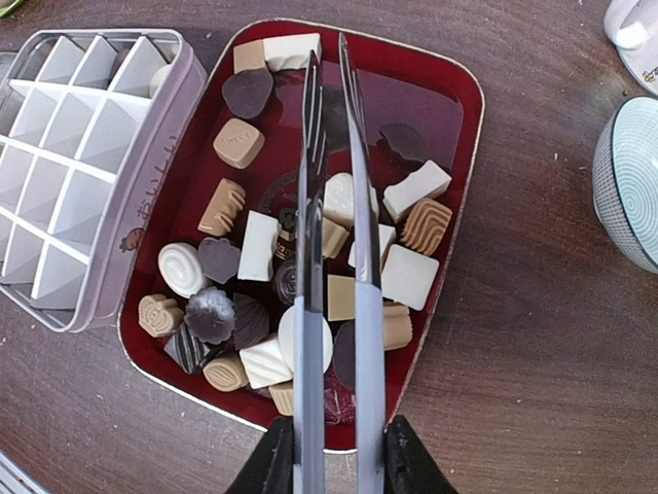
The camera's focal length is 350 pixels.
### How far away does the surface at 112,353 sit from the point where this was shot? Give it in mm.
about 195 millimetres

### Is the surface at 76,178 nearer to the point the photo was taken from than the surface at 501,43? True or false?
true

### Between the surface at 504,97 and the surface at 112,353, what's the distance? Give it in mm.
about 319 millimetres

